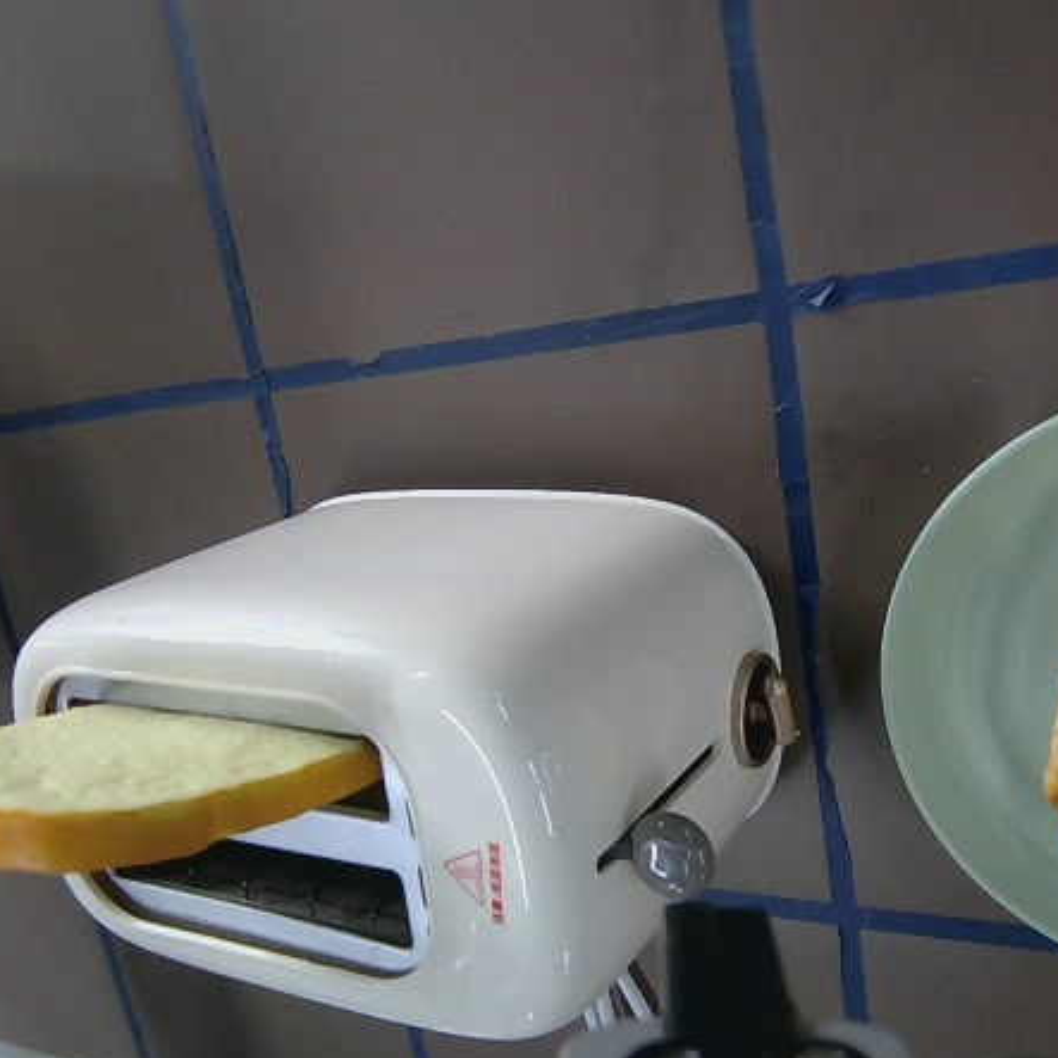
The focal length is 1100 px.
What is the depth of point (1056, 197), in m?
0.329
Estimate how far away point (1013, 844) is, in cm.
38.4
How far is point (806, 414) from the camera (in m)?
0.385
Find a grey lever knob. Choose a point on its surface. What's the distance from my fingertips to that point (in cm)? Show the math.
Where the fingertips would meet: at (716, 981), depth ≈ 16.0 cm
Grey lever knob: at (672, 849), depth ≈ 29.0 cm
Ahead = object depth - fingertip depth = 29.0 - 16.0 = 13.0 cm
Right of the fingertips ≈ -0.3 cm
Down from the fingertips ≈ 1.4 cm
Straight-line distance = √(ahead² + right² + down²) = √(13.0² + (-0.3)² + 1.4²) = 13.1 cm
